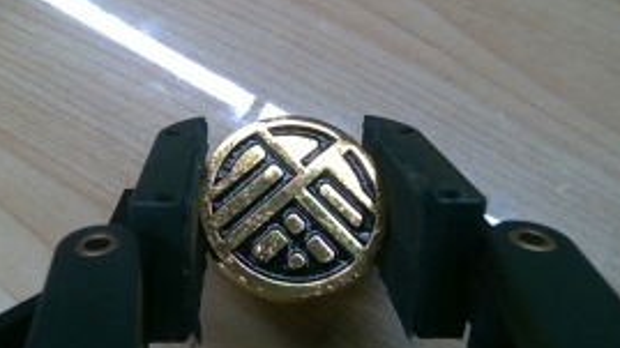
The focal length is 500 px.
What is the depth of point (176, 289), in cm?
7.0
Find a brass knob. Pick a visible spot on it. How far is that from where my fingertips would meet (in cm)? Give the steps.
Where the fingertips would meet: pixel (283, 151), depth ~ 11.2 cm
Brass knob: pixel (293, 220), depth ~ 8.1 cm
Ahead = object depth - fingertip depth = 8.1 - 11.2 = -3.1 cm
Right of the fingertips ~ -0.1 cm
Down from the fingertips ~ 0.9 cm
Distance = sqrt(ahead**2 + right**2 + down**2) = sqrt((-3.1)**2 + (-0.1)**2 + 0.9**2) = 3.2 cm
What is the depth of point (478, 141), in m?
0.122
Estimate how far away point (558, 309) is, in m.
0.054
